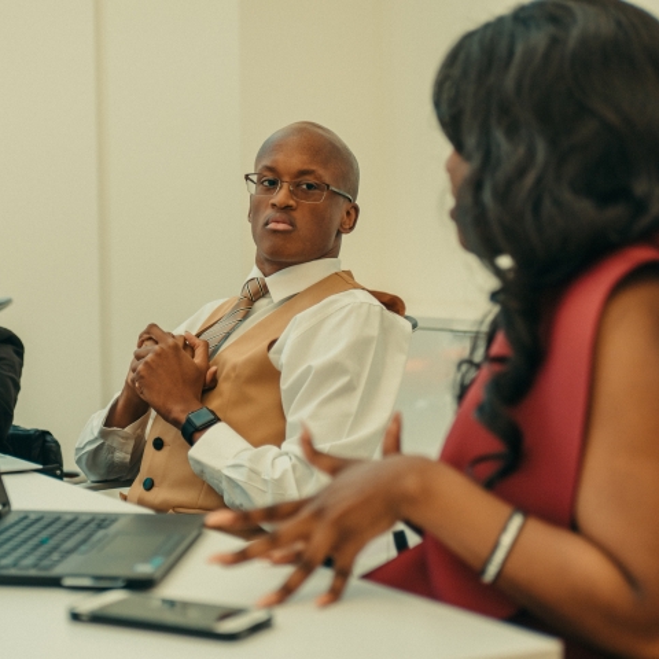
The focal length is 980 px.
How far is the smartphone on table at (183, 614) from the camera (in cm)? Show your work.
Opposite edges: (77, 603), (267, 627)
Actual size ≈ 18.2 cm
Apparent size = √((267 - 77)² + (627 - 603)²) = 192 px
Depth = focal length · actual size / apparent size = 980 · 18.2 / 192 = 92.9 cm
